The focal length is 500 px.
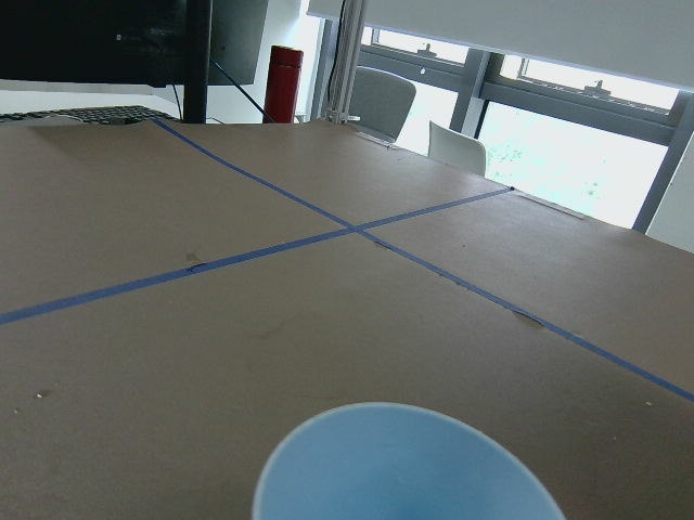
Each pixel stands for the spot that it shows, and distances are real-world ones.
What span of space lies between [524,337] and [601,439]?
10.3 cm

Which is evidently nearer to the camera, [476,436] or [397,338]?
[476,436]

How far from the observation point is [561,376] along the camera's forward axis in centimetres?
34.2

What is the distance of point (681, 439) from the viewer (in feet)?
0.997

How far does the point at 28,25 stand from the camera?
2.177 feet

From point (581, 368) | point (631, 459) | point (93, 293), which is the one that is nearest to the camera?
point (631, 459)

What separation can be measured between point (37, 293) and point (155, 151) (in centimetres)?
36.1

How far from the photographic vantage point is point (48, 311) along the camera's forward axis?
0.985 ft

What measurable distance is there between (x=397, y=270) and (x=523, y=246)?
7.83 inches

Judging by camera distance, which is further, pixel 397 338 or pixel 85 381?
pixel 397 338

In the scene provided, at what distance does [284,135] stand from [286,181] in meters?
0.261

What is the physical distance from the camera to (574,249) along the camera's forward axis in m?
0.593

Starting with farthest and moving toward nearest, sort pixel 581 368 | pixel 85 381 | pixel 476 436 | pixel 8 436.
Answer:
pixel 581 368
pixel 85 381
pixel 8 436
pixel 476 436

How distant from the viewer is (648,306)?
482mm

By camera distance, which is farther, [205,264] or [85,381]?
[205,264]

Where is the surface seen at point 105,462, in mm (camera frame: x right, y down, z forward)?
(-104, 88, 215)

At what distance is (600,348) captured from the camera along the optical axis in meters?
0.388

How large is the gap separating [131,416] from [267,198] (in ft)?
1.125

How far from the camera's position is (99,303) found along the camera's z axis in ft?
1.044

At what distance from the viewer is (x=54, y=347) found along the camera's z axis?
274 millimetres

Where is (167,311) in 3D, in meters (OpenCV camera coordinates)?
(-0.117, 0.035, 0.325)

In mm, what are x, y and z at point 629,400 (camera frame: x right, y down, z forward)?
(188, 95, 332)

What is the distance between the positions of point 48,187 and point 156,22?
1.472 ft
